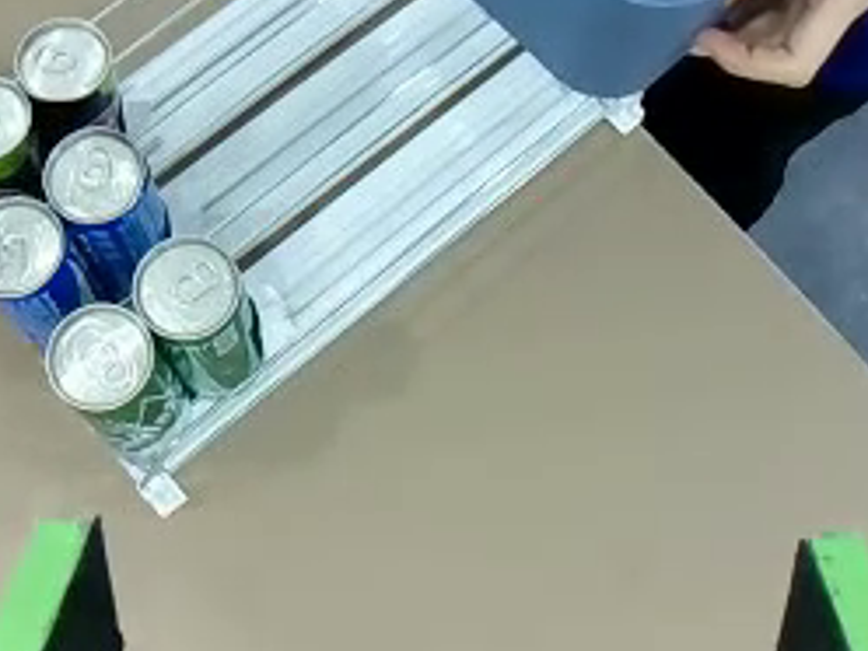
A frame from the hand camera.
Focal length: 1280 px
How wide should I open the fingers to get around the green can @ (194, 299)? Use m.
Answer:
approx. 0.046 m
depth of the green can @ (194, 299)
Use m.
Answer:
approx. 0.591 m
